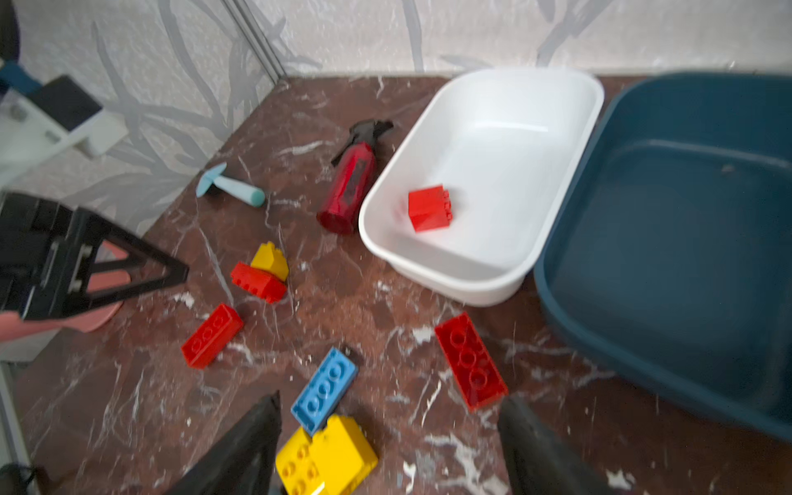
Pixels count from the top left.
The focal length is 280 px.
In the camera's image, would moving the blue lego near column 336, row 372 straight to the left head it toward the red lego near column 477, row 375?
no
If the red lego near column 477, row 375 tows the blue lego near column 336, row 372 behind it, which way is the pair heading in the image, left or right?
right
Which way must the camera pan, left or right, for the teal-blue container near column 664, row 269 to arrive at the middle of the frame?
right
